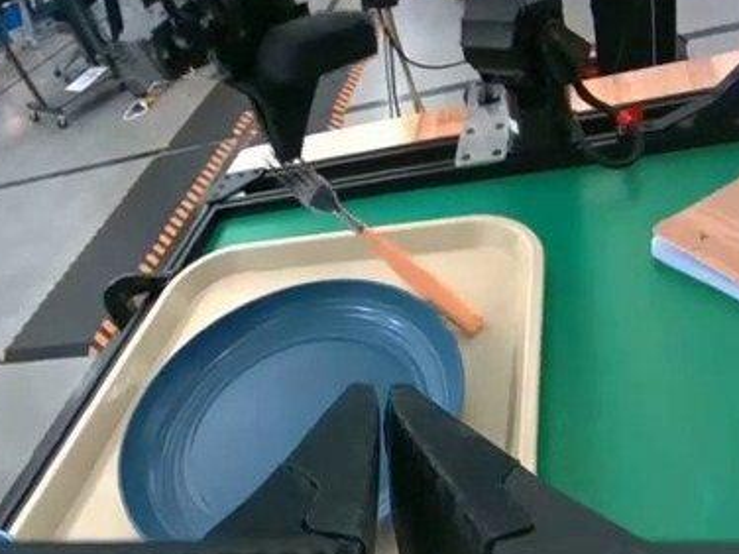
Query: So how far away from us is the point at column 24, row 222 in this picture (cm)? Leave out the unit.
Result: 358.8
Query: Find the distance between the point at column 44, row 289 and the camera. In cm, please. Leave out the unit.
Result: 289.2
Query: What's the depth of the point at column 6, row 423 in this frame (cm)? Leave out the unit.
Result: 217.6
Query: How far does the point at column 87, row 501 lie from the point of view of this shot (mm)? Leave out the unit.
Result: 476
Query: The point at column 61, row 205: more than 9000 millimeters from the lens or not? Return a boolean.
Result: false
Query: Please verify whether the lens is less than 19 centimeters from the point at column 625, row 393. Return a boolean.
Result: false
